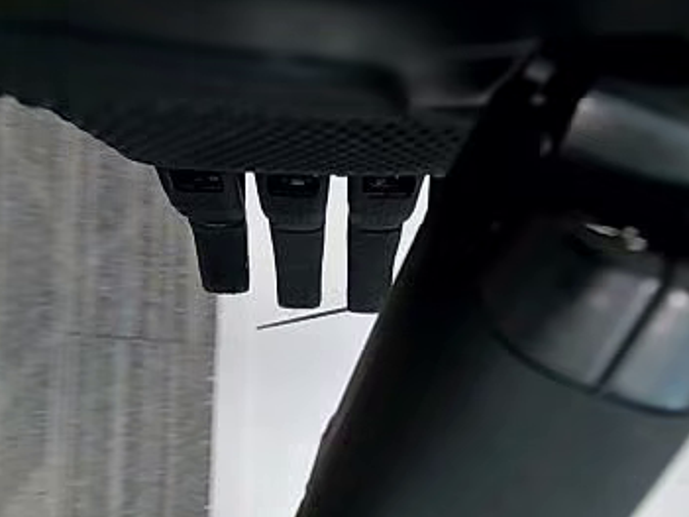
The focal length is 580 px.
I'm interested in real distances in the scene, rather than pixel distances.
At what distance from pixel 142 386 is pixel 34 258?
160mm

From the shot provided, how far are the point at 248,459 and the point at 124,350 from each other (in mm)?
171

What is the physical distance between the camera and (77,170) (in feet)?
2.001

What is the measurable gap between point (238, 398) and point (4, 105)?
1.168 feet

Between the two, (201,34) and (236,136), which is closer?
(201,34)

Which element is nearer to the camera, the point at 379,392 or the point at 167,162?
the point at 379,392

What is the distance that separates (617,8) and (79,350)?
0.606m

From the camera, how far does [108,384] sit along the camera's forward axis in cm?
58.1

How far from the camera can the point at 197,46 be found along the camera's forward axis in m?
0.053

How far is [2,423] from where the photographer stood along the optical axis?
1.726ft

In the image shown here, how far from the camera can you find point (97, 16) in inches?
1.99

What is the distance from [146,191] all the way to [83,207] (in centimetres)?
6.6

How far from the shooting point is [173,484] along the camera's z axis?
0.589 metres

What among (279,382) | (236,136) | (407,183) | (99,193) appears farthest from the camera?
(99,193)

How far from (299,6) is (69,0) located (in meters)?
0.018

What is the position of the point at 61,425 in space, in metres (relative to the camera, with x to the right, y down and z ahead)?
(-0.272, 0.161, 0.550)

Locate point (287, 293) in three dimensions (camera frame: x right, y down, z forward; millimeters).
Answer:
(-18, 11, 188)

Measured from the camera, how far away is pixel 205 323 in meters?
0.645

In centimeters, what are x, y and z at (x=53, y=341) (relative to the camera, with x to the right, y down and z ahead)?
(-28.1, 8.0, 56.5)

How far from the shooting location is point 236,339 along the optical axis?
0.608 meters

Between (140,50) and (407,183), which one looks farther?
(407,183)

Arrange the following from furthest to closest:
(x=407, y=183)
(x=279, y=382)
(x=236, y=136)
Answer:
(x=279, y=382) → (x=407, y=183) → (x=236, y=136)

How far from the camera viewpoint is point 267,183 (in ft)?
0.450
